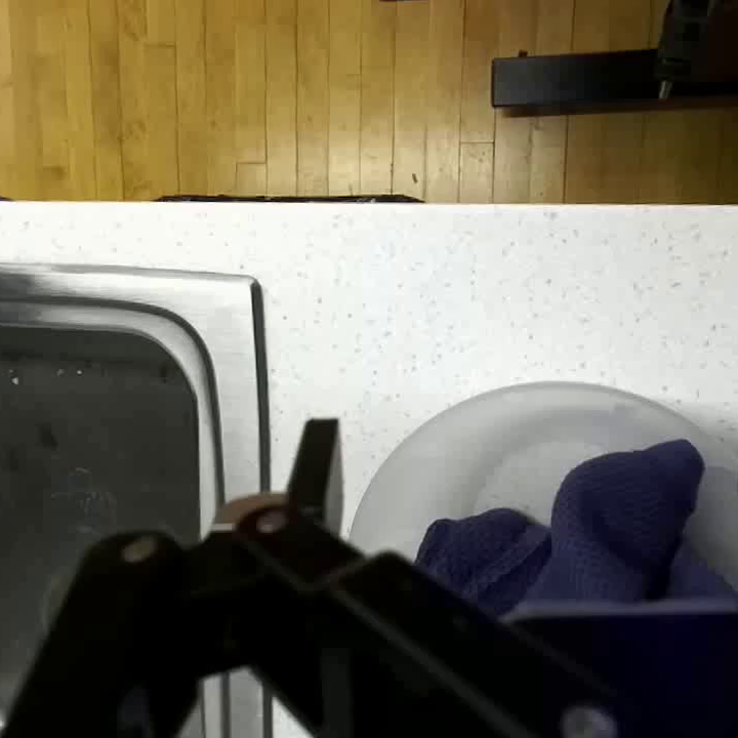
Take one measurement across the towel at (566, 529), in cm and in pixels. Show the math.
Actual span ~ 12.9 cm
Endpoints: (424, 537), (685, 523)
Span in pixels = sqrt((685 - 424)**2 + (537 - 523)**2) = 261 px
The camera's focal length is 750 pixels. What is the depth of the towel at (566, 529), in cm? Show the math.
Depth = focal length * actual span / span in pixels = 750 * 12.9 / 261 = 37.1 cm
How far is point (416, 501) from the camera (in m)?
0.406
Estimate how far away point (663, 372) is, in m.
0.394
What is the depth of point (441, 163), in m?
1.370
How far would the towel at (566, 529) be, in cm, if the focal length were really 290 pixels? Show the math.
Depth = focal length * actual span / span in pixels = 290 * 12.9 / 261 = 14.3 cm
